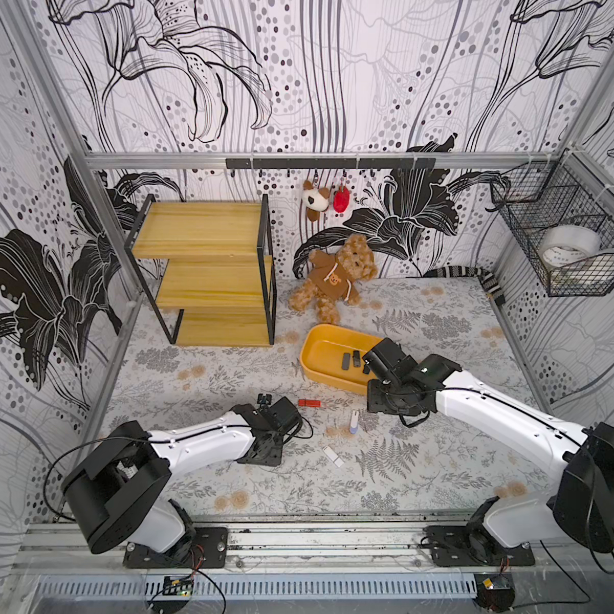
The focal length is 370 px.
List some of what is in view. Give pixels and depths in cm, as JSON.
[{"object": "brown teddy bear", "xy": [335, 278], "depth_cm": 112.2}, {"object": "white tape roll", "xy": [559, 246], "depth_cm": 79.4}, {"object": "wooden shelf black frame", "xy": [206, 268], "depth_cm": 103.9}, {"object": "black wire basket", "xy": [579, 232], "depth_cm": 72.6}, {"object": "black hook rail", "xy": [230, 162], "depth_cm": 92.0}, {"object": "striped black white plush tail", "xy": [485, 276], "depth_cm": 123.4}]
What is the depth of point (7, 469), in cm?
72.9
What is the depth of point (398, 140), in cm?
92.4
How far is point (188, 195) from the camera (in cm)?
103.3
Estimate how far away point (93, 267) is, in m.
1.029
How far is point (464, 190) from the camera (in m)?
1.033
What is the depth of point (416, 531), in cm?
78.0
